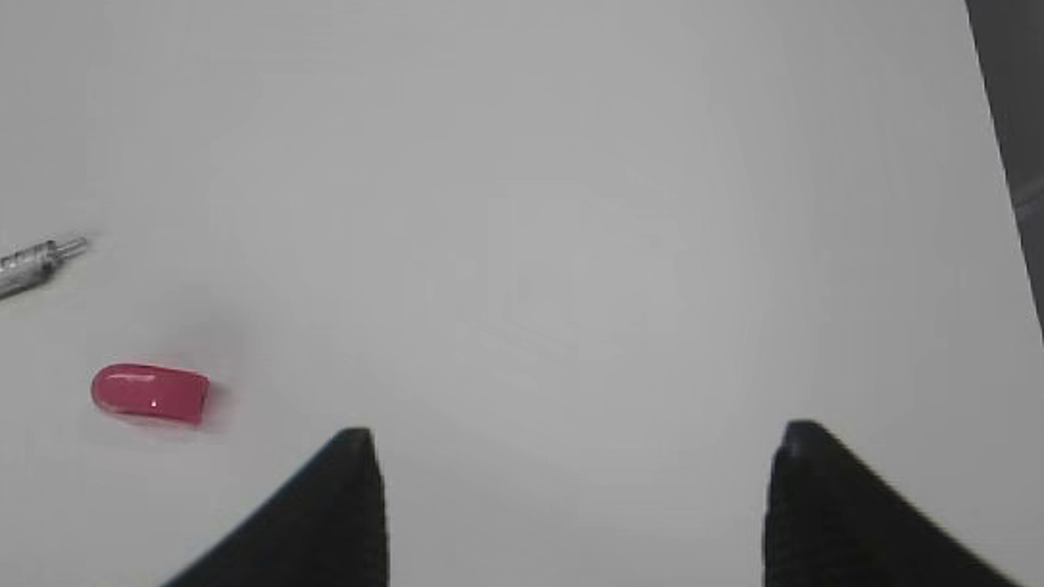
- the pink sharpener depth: 353 mm.
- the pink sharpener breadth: 19 mm.
